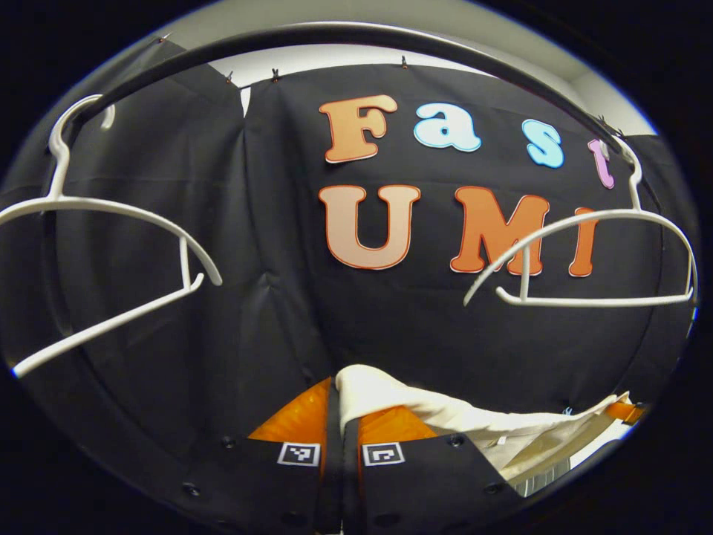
<question>The surface at [199, 399] or the surface at [277, 383], farther from camera?</question>
<answer>Given the surface at [199, 399] and the surface at [277, 383], the farther one from the lens is the surface at [277, 383].</answer>
<question>The surface at [498, 166] and the surface at [321, 302]: which is further from the camera?</question>
<answer>Of the surface at [498, 166] and the surface at [321, 302], the more remote from the camera is the surface at [321, 302].</answer>
<question>What distance is there between the surface at [370, 225] and the surface at [277, 383]?</question>
<answer>The distance of the surface at [370, 225] from the surface at [277, 383] is about 750 millimeters.</answer>
